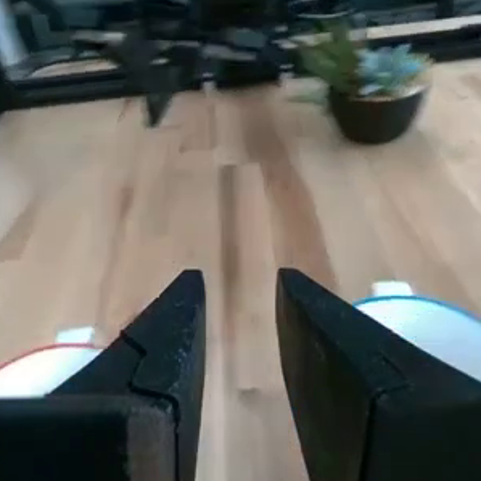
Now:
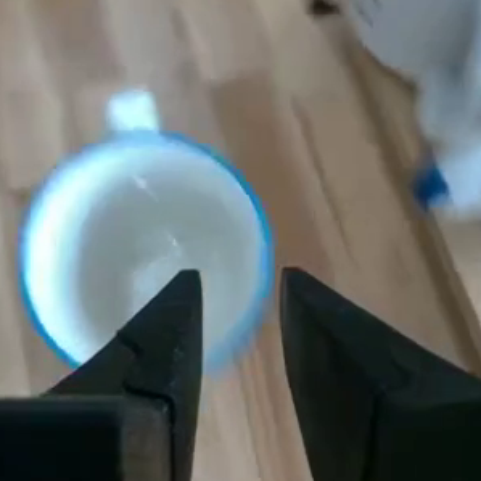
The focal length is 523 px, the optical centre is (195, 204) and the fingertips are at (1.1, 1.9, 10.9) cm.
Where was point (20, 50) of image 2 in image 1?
[262, 288]
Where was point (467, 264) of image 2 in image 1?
out of view
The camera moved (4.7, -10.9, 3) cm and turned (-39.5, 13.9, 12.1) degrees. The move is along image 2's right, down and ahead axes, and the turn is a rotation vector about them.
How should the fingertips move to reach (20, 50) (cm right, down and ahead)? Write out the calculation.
Same point in image 1: (262, 288)
Lens distortion: small
Corrected for the turn = (262, 288) rotated by (39.5, -13.9, -12.1) degrees = (105, -105)
Shift in y = -105 - 50 = -155 px
Pixels from centre = -105 - 204 = -309 px
Depth = (focal length * move down - pixels from centre * move ahead) / shift = (523 * (-10.9) - (-309) * 3) / (-155) = (-5700.7 - (-927)) / (-155) = -4773.7 / (-155) = 30.8 cm
Right of the camera = (x - centre x) * depth / focal length = (20 - 195) * 30.8 / 523 = -10.3 cm
Down from the camera = (y - centre y) * depth / focal length = (50 - 204) * 30.8 / 523 = -9.1 cm
Offset = (right, down, depth) - fingertips = (-10.3, -9.1, 30.8) - (1.1, 1.9, 10.9) = (-11.4, -11.0, 19.9) cm
Would the fingertips close on that exact spot? no
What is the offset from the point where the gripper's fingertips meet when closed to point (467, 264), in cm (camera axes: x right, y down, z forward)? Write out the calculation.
Same point in image 1: out of view, so can't triangulate
Depth by eye: about 22.7 cm
Right of the camera = (x - centre x) * depth / focal length = (467 - 195) * 22.7 / 523 = 11.8 cm
Down from the camera = (y - centre y) * depth / focal length = (264 - 204) * 22.7 / 523 = 2.6 cm
Offset = (right, down, depth) - fingertips = (11.8, 2.6, 22.7) - (1.1, 1.9, 10.9) = (10.7, 0.7, 11.8) cm
Would the fingertips close on that exact spot? no
